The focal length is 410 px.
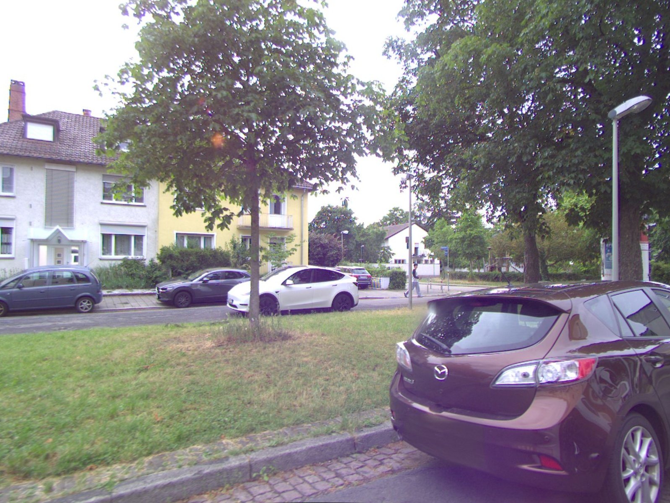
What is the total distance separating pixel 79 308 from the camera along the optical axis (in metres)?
14.9

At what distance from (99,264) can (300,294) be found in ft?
47.5

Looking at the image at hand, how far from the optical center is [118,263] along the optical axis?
21.7 meters

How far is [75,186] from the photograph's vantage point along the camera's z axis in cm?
2161

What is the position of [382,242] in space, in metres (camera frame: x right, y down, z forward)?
(7.74, -1.51, 69.19)

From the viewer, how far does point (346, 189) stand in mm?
6955

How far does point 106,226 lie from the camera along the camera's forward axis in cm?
2235

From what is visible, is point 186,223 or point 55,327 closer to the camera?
point 55,327

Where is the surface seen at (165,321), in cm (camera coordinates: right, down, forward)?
(-504, 200, 1203)

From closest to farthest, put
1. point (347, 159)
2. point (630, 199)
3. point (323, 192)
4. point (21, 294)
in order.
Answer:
point (347, 159), point (323, 192), point (630, 199), point (21, 294)

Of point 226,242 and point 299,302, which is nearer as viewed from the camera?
point 299,302

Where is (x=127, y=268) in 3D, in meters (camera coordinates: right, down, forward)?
(-11.01, 0.84, 21.42)

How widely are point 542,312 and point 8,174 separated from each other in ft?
83.1

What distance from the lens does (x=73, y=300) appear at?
48.4 feet

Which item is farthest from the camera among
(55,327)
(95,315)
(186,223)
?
(186,223)

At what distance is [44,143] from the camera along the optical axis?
70.7 feet

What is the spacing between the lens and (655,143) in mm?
10356

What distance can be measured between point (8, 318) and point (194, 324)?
21.5 feet

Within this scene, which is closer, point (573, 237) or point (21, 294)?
point (21, 294)

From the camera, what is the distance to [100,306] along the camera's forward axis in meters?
15.8

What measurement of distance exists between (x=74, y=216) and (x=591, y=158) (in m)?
23.1

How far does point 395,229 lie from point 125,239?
50.8m

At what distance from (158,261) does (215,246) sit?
10.1 ft
